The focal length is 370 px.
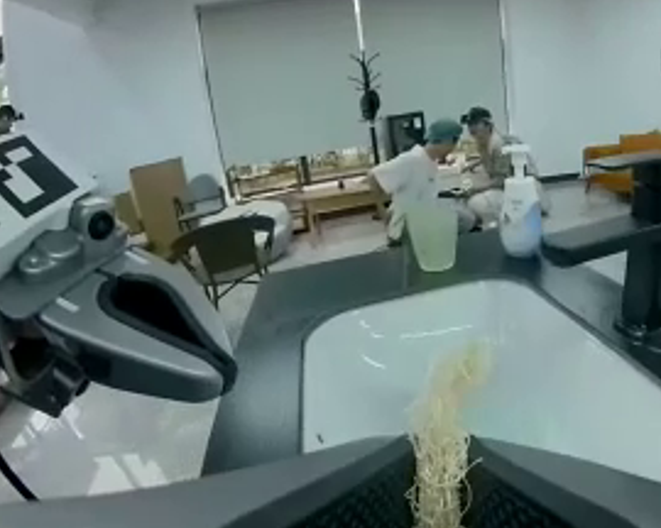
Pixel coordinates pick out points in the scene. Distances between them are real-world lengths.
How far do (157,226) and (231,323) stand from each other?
2.28 m

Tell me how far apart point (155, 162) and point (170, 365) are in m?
4.53

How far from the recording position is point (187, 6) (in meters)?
3.63

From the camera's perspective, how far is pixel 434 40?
12.089 ft

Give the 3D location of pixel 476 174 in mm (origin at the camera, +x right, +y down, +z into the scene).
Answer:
(1180, -758, 2844)

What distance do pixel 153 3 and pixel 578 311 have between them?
4.93 metres

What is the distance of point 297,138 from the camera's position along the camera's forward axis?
4.12 meters

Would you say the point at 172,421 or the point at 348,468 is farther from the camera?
the point at 172,421

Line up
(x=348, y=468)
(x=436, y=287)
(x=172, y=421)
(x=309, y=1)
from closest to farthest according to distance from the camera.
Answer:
1. (x=348, y=468)
2. (x=436, y=287)
3. (x=172, y=421)
4. (x=309, y=1)

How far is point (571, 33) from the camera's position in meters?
3.40

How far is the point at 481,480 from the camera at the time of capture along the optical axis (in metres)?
0.08

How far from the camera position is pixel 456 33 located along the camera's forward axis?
3.63 metres

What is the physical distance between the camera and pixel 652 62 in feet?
8.21

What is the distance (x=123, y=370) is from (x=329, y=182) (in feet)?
12.77

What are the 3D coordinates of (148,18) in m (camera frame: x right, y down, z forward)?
(-2.154, -2.613, 3.666)

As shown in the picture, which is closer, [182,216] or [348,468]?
[348,468]

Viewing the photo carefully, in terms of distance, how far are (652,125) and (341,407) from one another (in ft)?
14.37

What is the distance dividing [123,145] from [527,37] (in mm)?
4785

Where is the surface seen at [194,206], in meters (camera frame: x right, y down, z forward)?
(-1.431, -0.586, 3.947)

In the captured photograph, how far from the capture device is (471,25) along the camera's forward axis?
3588 millimetres

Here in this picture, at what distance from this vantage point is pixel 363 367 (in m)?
0.39

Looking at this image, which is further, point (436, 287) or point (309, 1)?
point (309, 1)

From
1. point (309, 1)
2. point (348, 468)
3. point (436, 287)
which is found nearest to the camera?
point (348, 468)
